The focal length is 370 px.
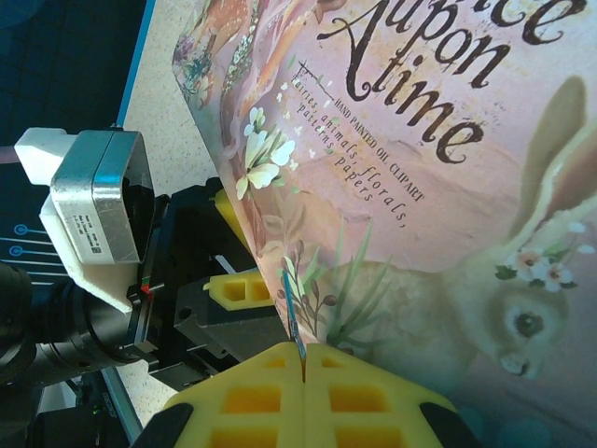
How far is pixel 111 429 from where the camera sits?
0.394 m

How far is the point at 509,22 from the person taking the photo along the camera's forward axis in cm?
7.6

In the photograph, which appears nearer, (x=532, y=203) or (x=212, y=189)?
(x=532, y=203)

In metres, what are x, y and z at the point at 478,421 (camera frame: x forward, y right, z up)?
(0.069, 0.034, -0.037)

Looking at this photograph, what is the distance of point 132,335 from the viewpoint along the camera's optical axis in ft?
0.517

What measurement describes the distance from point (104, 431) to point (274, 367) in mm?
423

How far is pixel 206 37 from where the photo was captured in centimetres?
18.2

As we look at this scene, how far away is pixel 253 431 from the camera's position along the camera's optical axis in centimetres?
6.0

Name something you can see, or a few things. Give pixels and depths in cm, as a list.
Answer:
- key (291, 309): 11.1 cm

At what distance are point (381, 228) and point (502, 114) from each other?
36 millimetres

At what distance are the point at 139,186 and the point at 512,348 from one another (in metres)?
0.150

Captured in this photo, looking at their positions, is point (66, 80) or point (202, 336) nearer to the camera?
point (202, 336)

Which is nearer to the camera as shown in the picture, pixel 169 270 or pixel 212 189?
pixel 169 270

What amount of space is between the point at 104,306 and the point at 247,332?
0.282 feet

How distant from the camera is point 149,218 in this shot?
0.595ft

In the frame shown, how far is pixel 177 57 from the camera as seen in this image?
20.2 centimetres

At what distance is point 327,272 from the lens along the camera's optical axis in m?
0.102

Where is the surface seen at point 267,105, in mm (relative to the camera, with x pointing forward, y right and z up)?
(136, -12, 46)
